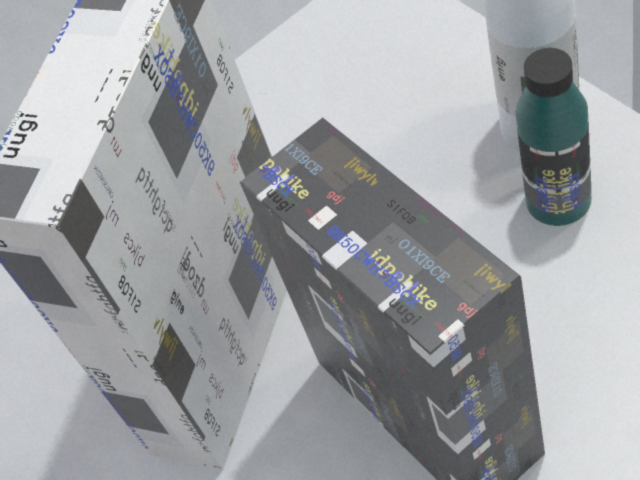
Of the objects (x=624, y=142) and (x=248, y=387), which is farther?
(x=624, y=142)

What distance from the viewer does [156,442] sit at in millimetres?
778

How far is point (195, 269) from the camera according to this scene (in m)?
0.706

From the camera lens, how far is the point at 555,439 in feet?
2.456

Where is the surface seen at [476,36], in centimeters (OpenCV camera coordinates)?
(12.7, -16.5, 95.8)

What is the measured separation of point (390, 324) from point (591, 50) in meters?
1.599

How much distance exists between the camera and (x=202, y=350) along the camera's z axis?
2.396 ft

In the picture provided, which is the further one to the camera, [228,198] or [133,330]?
[228,198]

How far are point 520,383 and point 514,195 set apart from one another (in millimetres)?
239

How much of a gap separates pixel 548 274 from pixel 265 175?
261 mm

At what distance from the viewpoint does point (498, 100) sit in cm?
85.8

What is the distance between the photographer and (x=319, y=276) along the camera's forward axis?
64.1 centimetres

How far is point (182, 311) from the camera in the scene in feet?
2.285

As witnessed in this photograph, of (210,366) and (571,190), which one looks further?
(571,190)

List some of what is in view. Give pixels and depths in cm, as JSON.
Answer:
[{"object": "bottle", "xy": [554, 140], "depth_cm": 76.1}]

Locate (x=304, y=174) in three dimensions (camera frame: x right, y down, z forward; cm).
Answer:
(-0.8, -3.5, 64.1)

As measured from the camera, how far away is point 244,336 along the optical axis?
0.791 metres

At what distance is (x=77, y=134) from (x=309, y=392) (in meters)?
0.290
